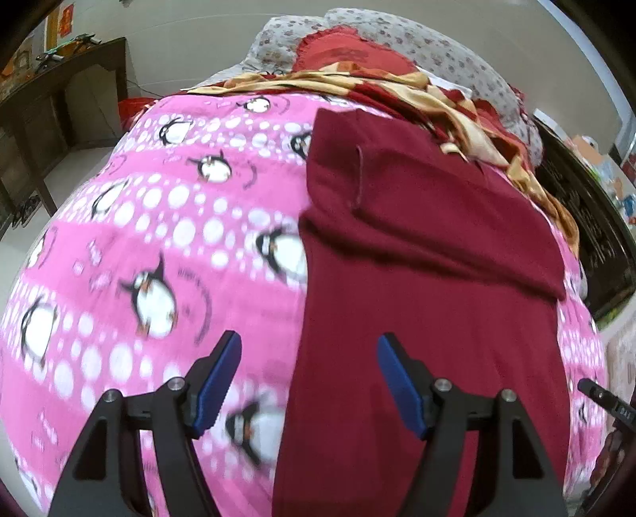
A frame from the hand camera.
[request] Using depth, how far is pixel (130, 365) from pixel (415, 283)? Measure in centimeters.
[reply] Approximately 22.6 cm.
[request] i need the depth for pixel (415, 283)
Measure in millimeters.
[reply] Approximately 194 mm.
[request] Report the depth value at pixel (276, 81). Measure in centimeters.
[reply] Approximately 28.3 cm.
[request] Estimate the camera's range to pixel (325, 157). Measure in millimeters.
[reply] Approximately 217 mm.
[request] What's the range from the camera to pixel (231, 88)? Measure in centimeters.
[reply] Approximately 29.7 cm.
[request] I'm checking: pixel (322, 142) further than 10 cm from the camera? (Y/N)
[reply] Y.
